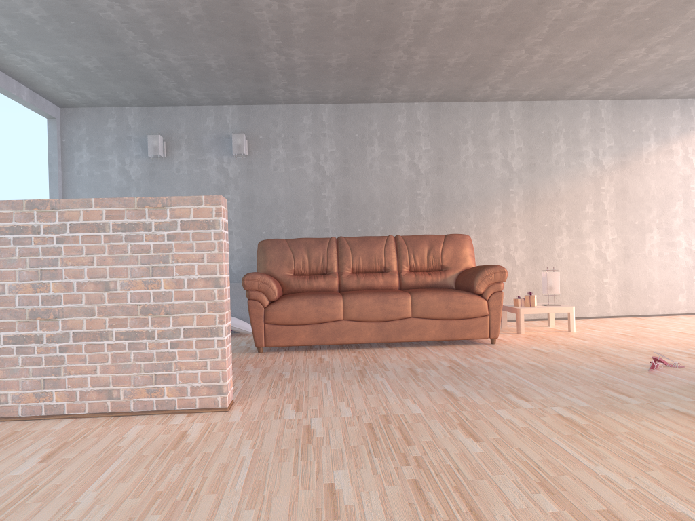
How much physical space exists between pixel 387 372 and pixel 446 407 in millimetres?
974

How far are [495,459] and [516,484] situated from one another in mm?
240

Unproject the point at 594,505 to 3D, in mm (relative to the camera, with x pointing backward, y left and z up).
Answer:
(-1699, -697, -693)

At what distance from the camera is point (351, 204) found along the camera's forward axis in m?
6.64

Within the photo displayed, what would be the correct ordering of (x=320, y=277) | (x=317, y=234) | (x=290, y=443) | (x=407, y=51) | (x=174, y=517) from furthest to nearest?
(x=317, y=234) → (x=320, y=277) → (x=407, y=51) → (x=290, y=443) → (x=174, y=517)

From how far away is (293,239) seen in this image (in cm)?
571

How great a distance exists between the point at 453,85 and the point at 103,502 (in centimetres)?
524

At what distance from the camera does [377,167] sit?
6.66m

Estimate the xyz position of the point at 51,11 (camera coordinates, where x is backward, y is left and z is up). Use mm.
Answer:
(-4080, 2004, 1686)

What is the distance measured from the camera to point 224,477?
6.63 ft

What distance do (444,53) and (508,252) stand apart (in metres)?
2.52

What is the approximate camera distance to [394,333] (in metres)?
4.91

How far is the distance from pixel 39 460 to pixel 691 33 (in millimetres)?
5348

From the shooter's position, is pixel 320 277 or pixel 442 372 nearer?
pixel 442 372

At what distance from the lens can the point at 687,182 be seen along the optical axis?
6870 mm

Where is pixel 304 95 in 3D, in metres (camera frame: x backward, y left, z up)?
(-6.29, 0.45, 1.72)

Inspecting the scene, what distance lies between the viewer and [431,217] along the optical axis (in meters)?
6.70

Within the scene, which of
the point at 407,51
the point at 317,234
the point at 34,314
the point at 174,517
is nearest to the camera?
the point at 174,517

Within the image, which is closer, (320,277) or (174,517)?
(174,517)

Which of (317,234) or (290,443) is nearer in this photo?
(290,443)

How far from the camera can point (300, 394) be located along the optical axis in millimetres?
3273

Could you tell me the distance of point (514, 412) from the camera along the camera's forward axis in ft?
9.02

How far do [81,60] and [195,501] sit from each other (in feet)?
14.4
